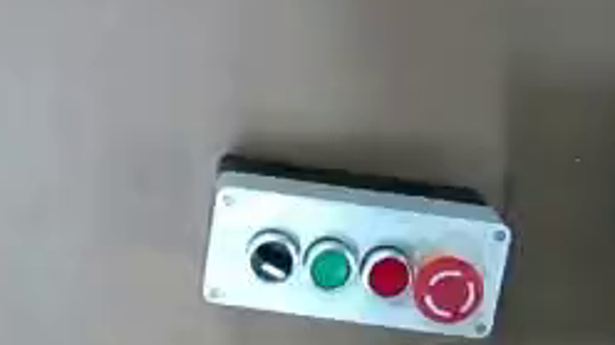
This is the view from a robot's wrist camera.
will need to grip the emergency-stop button at (445, 284), how wide is it
[centimeters]
about 3.8 centimeters

